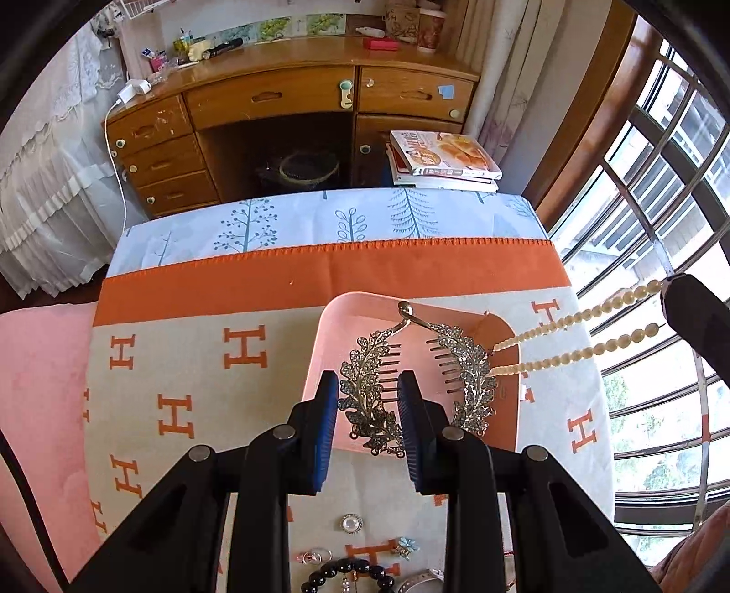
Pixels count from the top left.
- farther of the spot at pixel column 313, row 93 and the spot at pixel column 259, row 192: the spot at pixel column 259, row 192
- the spot at pixel column 404, row 401 depth estimate: 102 mm
- the spot at pixel column 493, row 141 depth from viewpoint: 719 mm
